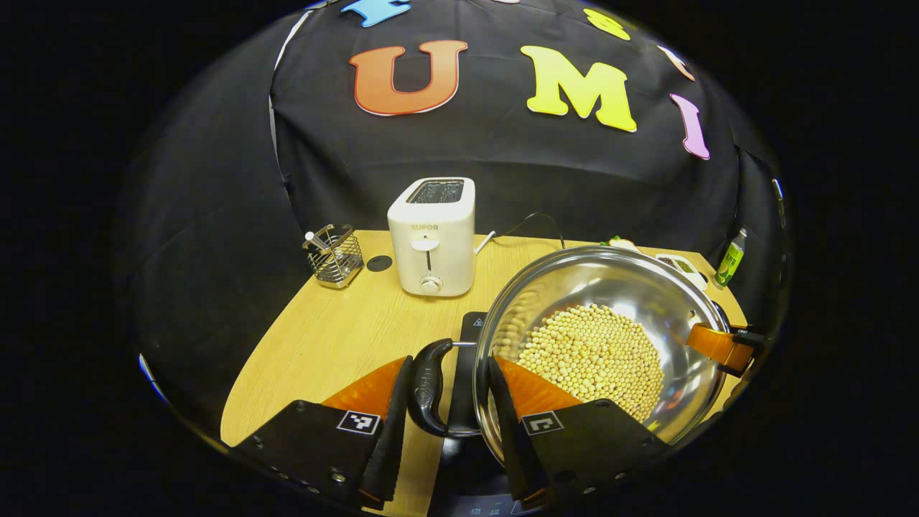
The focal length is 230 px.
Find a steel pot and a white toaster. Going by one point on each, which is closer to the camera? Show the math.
Steel pot: at (610, 287), depth ≈ 21.6 cm
White toaster: at (432, 233), depth ≈ 29.2 cm
Comparison: 21.6 < 29.2
Closer: steel pot
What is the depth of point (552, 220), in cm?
57.4
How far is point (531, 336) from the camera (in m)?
0.198
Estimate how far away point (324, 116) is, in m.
0.404
